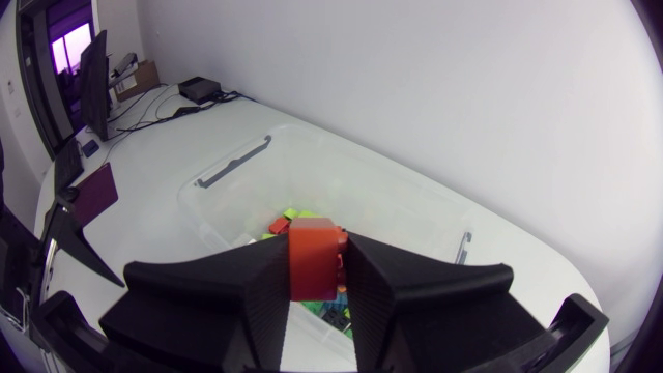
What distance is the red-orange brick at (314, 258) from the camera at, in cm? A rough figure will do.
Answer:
9 cm
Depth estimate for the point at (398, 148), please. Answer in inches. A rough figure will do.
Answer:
22 in
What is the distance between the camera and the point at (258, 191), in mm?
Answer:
334 mm
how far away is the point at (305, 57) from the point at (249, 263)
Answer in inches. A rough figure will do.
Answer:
25 in
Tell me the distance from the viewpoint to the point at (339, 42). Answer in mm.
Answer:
496 mm
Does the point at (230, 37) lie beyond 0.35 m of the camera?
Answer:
Yes
